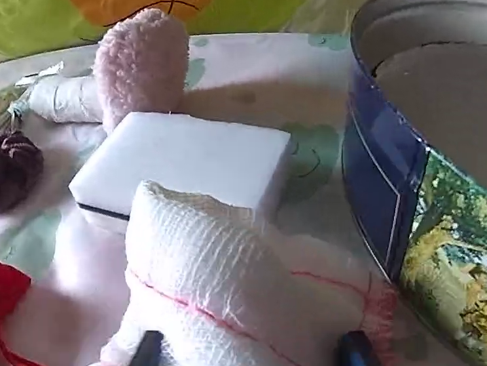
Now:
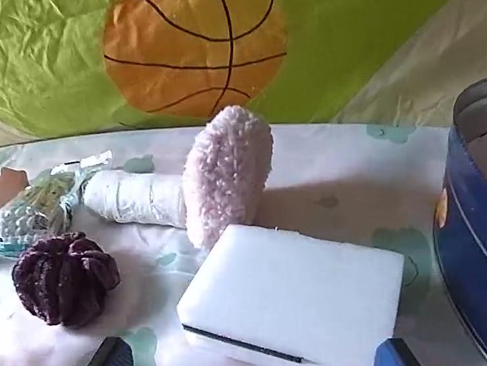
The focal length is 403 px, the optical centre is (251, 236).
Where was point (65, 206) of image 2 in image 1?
[13, 110]
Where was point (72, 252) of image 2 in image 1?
[4, 145]
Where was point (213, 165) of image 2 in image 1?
[114, 57]
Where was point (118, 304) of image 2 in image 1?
[40, 190]
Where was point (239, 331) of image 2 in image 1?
[115, 202]
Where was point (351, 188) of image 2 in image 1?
[275, 88]
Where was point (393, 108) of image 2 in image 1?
[342, 19]
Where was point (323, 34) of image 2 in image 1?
out of view
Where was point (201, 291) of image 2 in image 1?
[91, 170]
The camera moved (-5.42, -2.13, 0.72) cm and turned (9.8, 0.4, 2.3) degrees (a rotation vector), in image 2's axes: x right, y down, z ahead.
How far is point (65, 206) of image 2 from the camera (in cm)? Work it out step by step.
In image 1: (13, 110)
Lens distortion: too large to triangulate
Estimated depth ≈ 25.6 cm
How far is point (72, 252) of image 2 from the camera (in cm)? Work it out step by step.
In image 1: (4, 145)
Lens distortion: too large to triangulate
Estimated depth ≈ 20.3 cm
